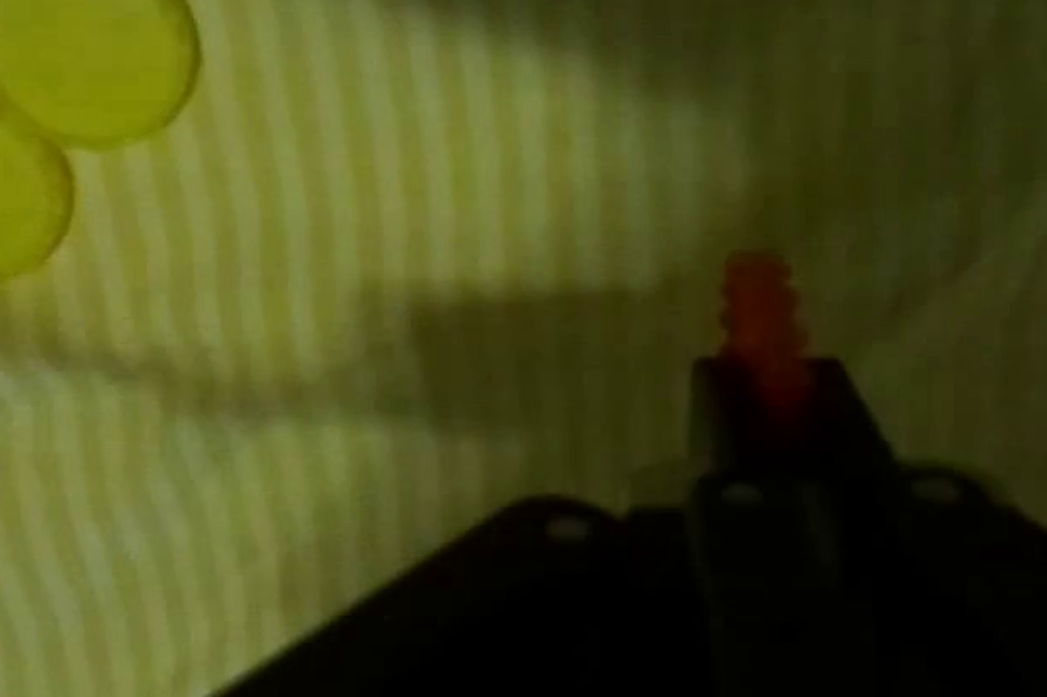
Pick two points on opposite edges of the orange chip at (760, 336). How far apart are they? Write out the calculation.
Actual size: about 1.1 cm
Edges: (723, 340), (805, 333)
Size in the image = sqrt((805 - 723)^2 + (340 - 333)^2) = 82 px
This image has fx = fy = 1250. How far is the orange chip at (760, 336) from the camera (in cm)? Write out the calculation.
Depth = focal length * actual size / size in the image = 1250 * 1.1 / 82 = 16.8 cm
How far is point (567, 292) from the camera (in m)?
0.208
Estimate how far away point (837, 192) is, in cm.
20.0
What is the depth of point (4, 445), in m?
0.220
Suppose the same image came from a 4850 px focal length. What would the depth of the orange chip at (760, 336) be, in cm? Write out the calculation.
Depth = focal length * actual size / size in the image = 4850 * 1.1 / 82 = 65.1 cm
